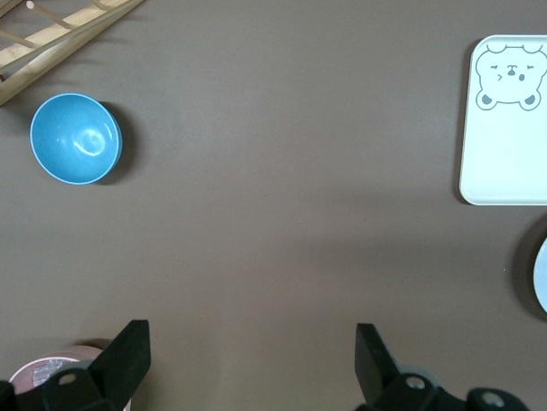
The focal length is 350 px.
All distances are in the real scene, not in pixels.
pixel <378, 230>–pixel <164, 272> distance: 37.7cm
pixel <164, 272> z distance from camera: 60.8cm
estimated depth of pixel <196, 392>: 64.1cm
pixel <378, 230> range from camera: 59.6cm
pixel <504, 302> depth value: 61.5cm
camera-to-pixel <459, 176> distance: 58.2cm
